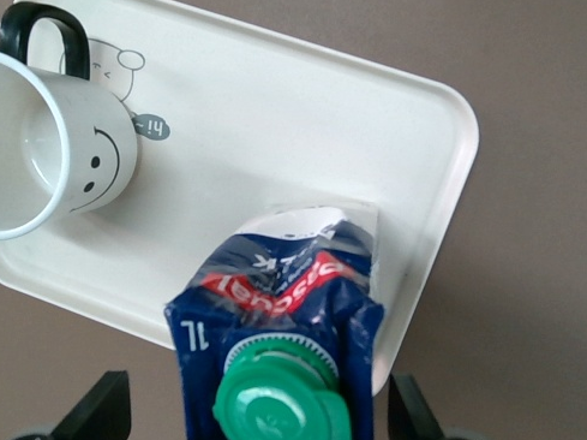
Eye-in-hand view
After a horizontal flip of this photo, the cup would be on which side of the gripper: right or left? Right
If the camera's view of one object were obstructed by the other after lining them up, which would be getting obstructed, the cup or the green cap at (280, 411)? The cup
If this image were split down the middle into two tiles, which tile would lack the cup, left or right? Right
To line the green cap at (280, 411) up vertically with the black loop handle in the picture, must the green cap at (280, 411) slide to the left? Yes
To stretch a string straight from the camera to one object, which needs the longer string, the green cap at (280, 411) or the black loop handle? The black loop handle
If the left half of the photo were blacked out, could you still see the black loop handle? No
